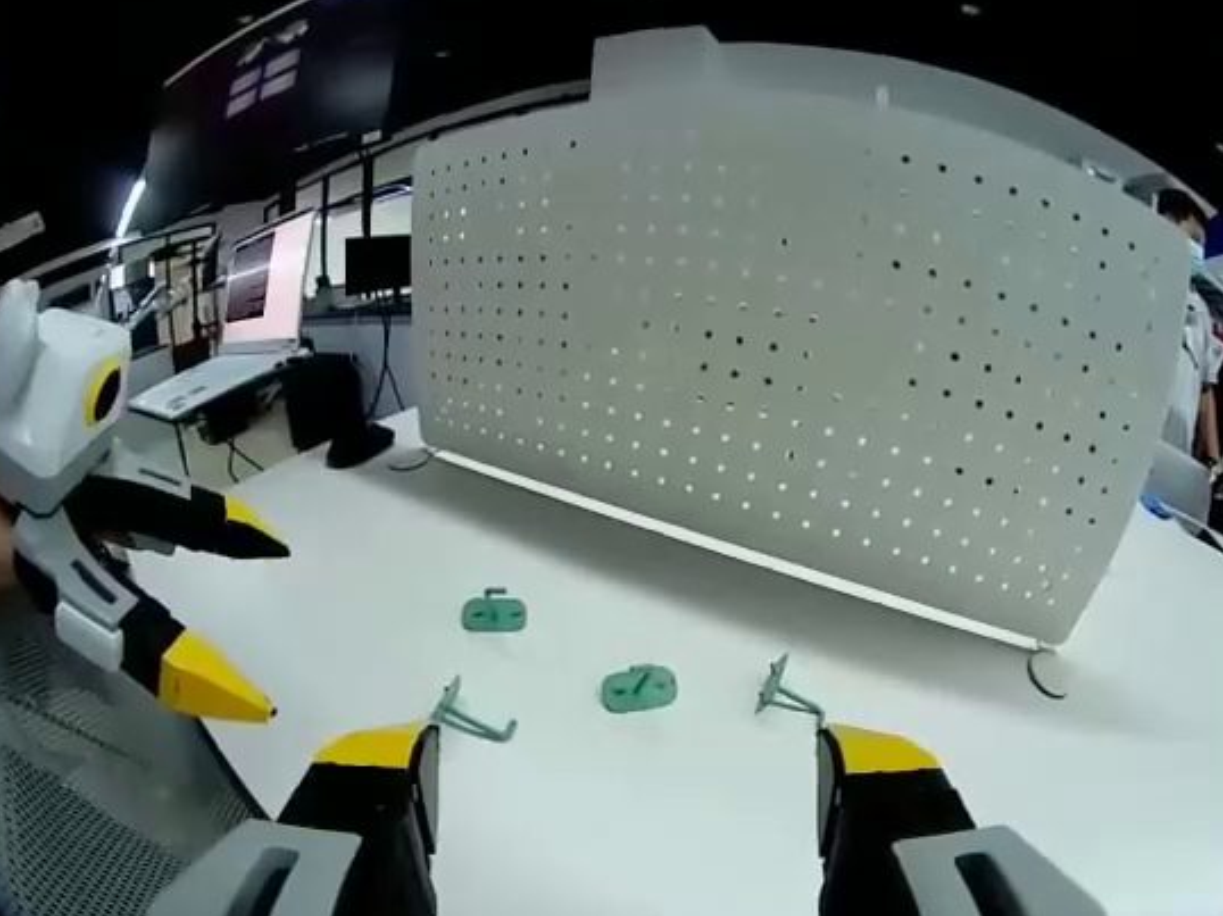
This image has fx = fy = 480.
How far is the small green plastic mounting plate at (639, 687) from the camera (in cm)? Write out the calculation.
Real size ≈ 4.4 cm
Edges: (600, 696), (674, 681)
Size in pixels = √((674 - 600)² + (696 - 681)²) = 76 px
Distance from the camera = focal length × real size / size in pixels = 480 × 4.4 / 76 = 27.8 cm
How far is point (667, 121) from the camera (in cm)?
27.3
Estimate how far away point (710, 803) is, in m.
0.21
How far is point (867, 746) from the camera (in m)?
0.08
